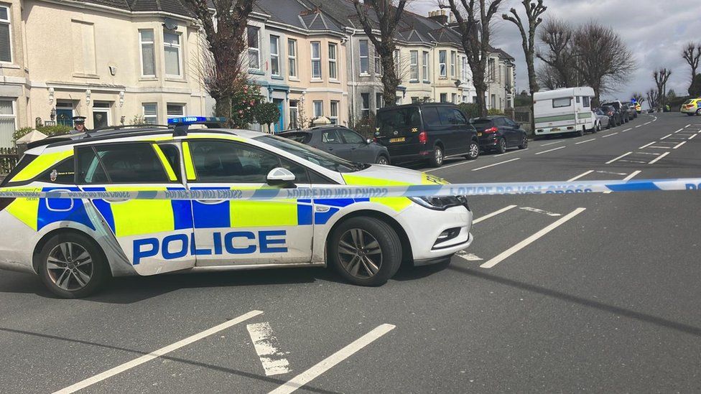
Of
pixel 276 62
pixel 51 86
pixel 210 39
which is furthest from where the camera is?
pixel 276 62

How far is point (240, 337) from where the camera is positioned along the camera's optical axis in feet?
15.3

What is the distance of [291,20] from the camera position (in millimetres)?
34562

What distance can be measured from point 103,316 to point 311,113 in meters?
30.1

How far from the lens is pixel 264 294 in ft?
18.9

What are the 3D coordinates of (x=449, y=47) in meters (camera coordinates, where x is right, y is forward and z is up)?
(7.50, 46.06, 11.34)

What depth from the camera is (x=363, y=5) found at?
26.3 m

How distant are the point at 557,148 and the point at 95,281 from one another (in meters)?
21.2

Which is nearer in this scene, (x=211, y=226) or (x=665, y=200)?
(x=211, y=226)

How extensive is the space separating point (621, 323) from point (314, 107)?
31.6 metres

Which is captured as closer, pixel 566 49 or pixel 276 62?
pixel 276 62

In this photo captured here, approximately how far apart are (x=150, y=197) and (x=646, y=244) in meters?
5.66

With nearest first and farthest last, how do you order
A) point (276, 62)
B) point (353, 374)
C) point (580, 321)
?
1. point (353, 374)
2. point (580, 321)
3. point (276, 62)

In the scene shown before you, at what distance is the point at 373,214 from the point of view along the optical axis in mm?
5688

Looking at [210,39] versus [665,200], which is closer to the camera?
[665,200]

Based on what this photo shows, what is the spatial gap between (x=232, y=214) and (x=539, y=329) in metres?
2.84

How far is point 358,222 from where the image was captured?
564cm

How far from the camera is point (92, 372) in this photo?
163 inches

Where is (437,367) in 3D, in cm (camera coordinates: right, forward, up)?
(57, 398, -112)

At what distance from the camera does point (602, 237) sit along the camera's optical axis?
7.71 m

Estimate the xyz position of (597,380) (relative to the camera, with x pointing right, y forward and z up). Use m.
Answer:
(1.52, 3.74, -1.13)

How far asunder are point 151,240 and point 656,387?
167 inches

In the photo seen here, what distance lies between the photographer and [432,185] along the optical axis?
219 inches
